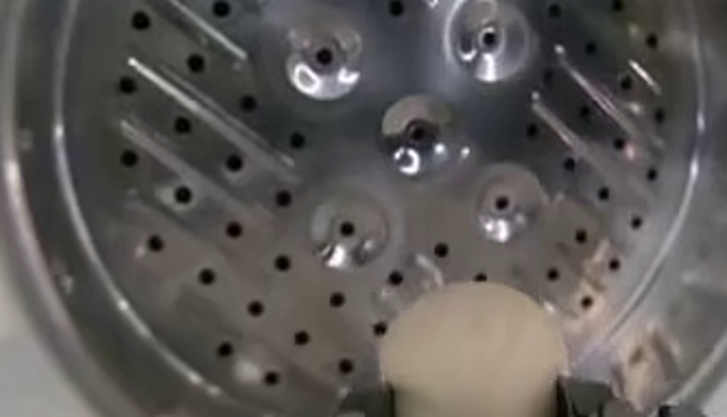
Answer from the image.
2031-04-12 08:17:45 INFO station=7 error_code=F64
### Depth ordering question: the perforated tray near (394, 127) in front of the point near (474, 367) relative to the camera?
no

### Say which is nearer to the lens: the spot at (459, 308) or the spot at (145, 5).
the spot at (459, 308)

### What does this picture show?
It shows a close view of a round, shiny surface dotted with small dark holes, with a smooth beige rounded object at the bottom edge between dark gripper parts.

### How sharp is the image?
The image is rather soft and blurry, with little fine detail.

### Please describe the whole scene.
A round, grey, shiny piece with many small holes and several dimpled circles fills most of the view, surrounded by a curved rim. At the bottom, a smooth beige object with a rounded top sits between dark parts that look like a gripper. Streaks of reflected light run across the shiny surface.

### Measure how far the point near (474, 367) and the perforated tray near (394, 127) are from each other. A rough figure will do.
~13 cm

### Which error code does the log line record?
The log line records error code F64.

